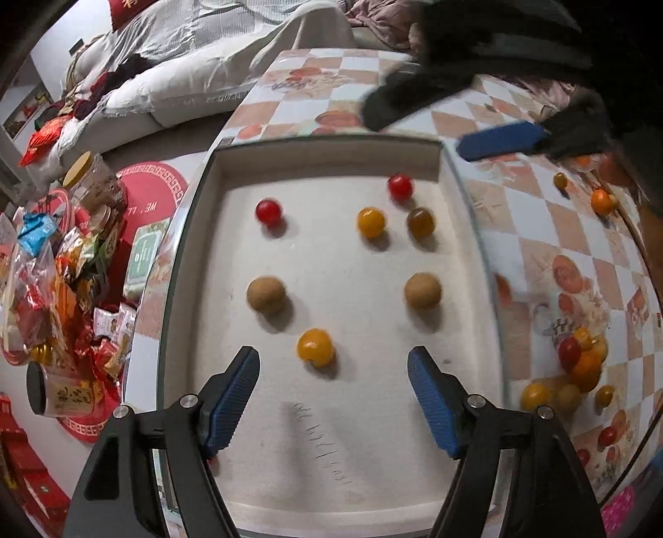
### If motion from the dark tomato at (419, 222)'s position to the yellow tomato at (315, 347)'s position continued one more equal step, would it end up to the right or left of the yellow tomato at (315, 347)?
left

### Exchanging the yellow tomato at (315, 347) with the dark tomato at (419, 222), does the dark tomato at (419, 222) travel toward the image's left or right side?
left

